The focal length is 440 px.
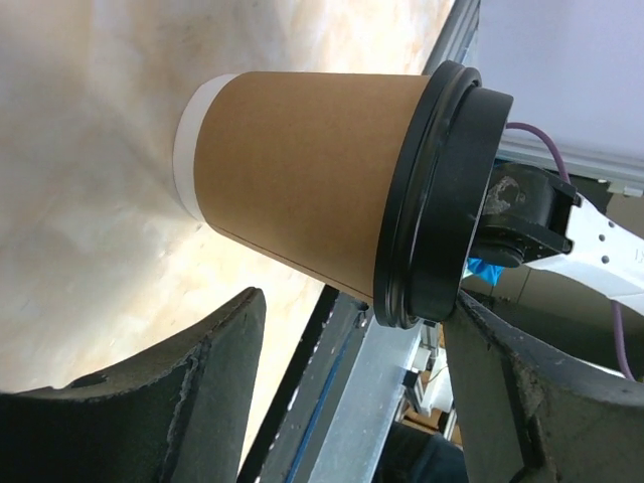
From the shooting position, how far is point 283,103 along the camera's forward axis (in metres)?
0.137

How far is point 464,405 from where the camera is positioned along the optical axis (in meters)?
0.115

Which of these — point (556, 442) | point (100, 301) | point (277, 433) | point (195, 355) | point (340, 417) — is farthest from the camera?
point (340, 417)

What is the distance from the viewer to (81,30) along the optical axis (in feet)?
0.381

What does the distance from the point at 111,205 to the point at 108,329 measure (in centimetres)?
4.3

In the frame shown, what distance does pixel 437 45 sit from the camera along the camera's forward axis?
45.8 centimetres

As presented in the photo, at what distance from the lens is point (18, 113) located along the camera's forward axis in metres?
0.108

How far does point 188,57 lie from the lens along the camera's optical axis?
15.0 centimetres

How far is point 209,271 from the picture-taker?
0.194m

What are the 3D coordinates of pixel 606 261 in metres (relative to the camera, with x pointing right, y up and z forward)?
(0.248, -0.017, 0.360)

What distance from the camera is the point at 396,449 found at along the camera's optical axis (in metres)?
1.034

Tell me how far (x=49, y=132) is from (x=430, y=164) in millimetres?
98

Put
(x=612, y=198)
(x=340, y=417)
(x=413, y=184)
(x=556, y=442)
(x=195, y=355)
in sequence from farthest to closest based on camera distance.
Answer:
1. (x=612, y=198)
2. (x=340, y=417)
3. (x=413, y=184)
4. (x=195, y=355)
5. (x=556, y=442)

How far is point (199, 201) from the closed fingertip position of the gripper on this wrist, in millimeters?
64

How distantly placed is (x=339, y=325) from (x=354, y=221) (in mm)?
269

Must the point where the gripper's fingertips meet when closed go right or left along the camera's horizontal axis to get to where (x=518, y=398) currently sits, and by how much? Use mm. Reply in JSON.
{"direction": "right", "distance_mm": 26}

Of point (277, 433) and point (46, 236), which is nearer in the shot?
point (46, 236)

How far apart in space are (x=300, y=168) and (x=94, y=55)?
63 millimetres

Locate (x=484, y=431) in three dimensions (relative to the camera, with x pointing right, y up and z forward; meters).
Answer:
(0.037, -0.044, 0.097)

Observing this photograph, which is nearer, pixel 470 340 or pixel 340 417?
pixel 470 340

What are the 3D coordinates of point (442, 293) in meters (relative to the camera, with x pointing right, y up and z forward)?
(0.033, -0.014, 0.118)

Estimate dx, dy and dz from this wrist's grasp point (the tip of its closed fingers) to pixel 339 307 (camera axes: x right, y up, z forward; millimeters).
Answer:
(5, -36, 218)

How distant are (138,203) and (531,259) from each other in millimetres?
332

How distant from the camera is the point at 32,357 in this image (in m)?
0.129

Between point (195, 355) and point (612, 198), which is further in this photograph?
point (612, 198)

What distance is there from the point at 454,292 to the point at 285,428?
0.255 metres

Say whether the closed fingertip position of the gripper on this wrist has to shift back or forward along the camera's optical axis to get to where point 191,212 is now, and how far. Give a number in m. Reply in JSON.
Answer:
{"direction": "forward", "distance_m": 0.021}
